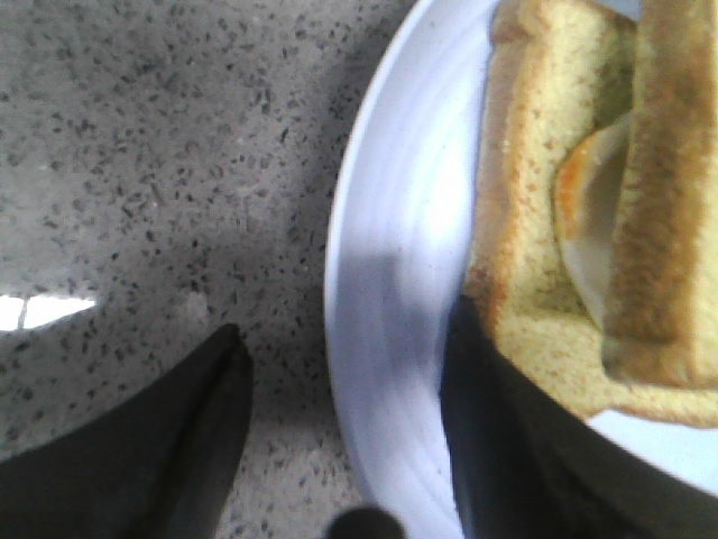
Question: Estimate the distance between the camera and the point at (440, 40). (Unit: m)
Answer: 0.138

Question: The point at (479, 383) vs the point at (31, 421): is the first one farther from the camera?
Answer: No.

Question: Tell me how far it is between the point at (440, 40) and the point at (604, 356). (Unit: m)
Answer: 0.084

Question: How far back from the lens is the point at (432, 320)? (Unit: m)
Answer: 0.160

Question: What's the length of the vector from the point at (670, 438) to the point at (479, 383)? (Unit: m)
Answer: 0.134

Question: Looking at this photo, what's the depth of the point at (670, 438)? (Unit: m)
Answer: 0.193

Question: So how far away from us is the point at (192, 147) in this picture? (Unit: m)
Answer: 0.143

